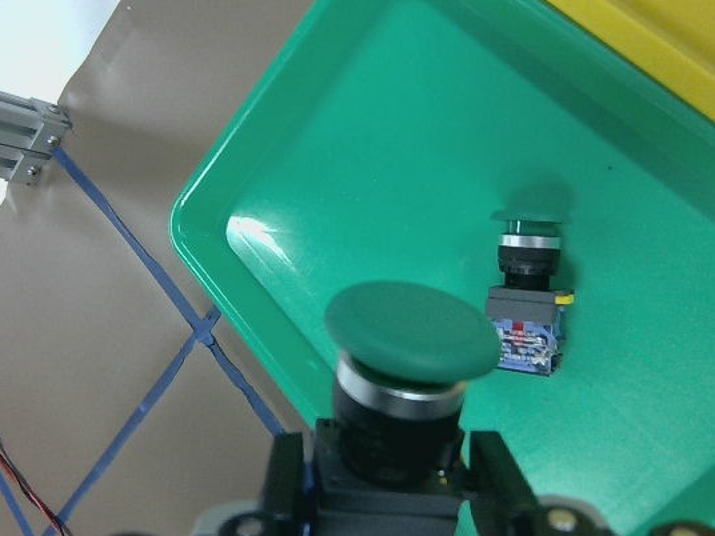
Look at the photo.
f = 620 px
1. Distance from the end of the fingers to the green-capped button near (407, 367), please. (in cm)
4.5
